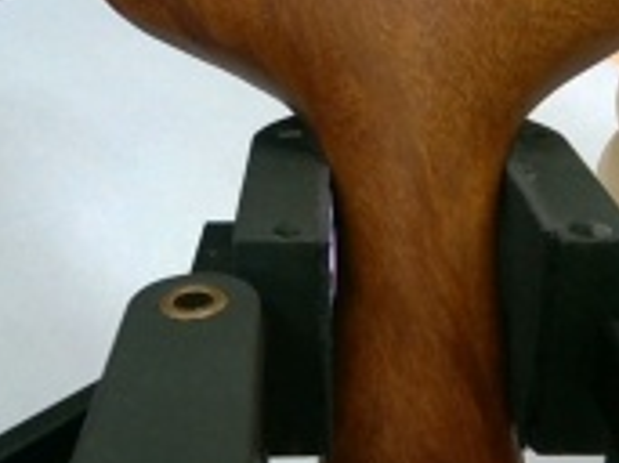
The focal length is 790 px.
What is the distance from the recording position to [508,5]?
0.258ft

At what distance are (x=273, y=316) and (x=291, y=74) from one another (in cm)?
2.7

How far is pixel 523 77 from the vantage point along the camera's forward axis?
8.1 centimetres

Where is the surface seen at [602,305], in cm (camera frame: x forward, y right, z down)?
(7.4, 2.8, 0.7)

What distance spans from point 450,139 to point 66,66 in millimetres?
379

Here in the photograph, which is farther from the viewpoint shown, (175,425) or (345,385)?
(345,385)

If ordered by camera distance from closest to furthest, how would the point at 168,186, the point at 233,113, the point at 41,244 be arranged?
the point at 41,244 < the point at 168,186 < the point at 233,113

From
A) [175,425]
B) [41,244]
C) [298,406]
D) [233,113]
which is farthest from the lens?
[233,113]

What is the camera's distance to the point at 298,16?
8.1 cm

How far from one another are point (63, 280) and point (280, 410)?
0.779ft

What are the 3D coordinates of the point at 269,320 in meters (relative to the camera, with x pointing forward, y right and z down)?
(0.075, -0.004, 0.008)

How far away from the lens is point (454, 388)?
0.08 meters

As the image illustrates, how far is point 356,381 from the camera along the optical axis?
0.08m

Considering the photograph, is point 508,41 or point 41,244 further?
point 41,244

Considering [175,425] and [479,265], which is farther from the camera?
[479,265]

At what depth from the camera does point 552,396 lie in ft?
0.26

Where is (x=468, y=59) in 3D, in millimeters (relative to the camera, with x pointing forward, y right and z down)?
(79, 16, -18)

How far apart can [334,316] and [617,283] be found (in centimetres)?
3.0

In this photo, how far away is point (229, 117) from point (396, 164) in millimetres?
313

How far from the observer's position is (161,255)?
30.8 centimetres

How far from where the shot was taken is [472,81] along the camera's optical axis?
79mm

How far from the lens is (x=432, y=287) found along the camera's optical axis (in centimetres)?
8.3
